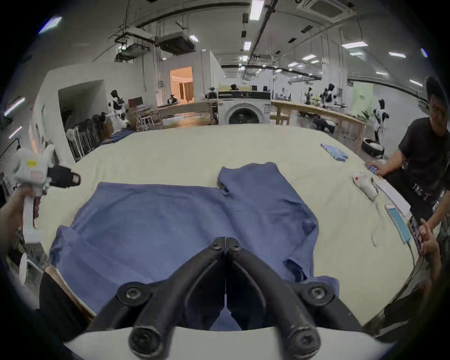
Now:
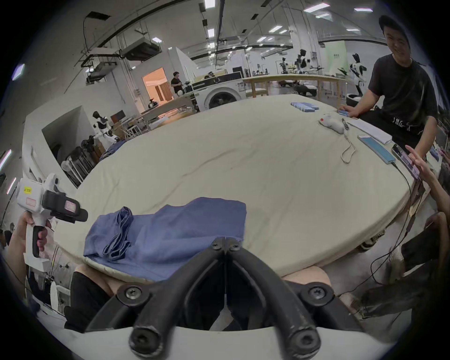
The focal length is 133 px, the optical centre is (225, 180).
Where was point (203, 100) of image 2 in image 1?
[225, 112]
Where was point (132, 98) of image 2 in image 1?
[154, 88]
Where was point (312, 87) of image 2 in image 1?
[331, 124]
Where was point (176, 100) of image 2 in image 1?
[197, 103]
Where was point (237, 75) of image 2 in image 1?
[266, 96]
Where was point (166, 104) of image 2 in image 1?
[186, 105]
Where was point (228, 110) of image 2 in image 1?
[253, 132]
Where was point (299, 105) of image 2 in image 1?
[330, 149]
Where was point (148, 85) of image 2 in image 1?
[174, 80]
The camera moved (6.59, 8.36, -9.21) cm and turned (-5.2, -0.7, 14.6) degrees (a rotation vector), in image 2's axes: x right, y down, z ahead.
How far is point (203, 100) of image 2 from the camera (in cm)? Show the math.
In image 1: (225, 112)
Lens distortion: too large to triangulate
Depth by eye ≈ 136.4 cm
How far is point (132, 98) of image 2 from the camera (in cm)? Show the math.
In image 1: (154, 88)
Lens distortion: too large to triangulate
Depth by eye ≈ 412.6 cm
